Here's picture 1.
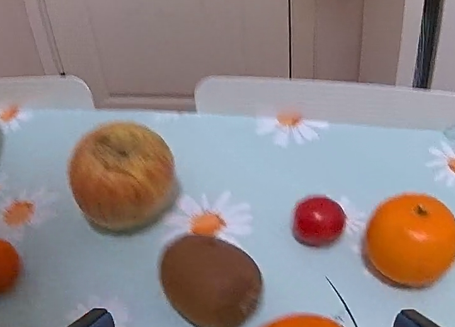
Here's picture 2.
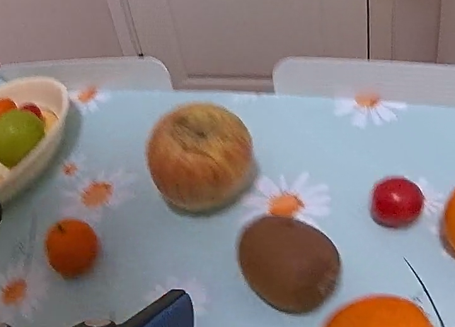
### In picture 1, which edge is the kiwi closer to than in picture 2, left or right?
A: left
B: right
A: left

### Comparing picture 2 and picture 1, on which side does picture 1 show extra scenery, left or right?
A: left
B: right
B: right

